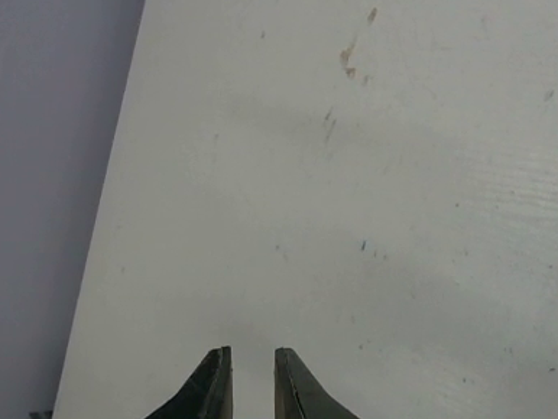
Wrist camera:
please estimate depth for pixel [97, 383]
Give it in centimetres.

58.1 centimetres

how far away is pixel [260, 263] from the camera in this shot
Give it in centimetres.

42.8 centimetres

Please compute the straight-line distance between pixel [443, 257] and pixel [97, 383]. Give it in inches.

16.3 inches

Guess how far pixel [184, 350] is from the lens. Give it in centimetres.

48.2 centimetres

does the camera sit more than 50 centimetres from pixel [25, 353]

yes

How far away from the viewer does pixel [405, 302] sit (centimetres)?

33.7 centimetres

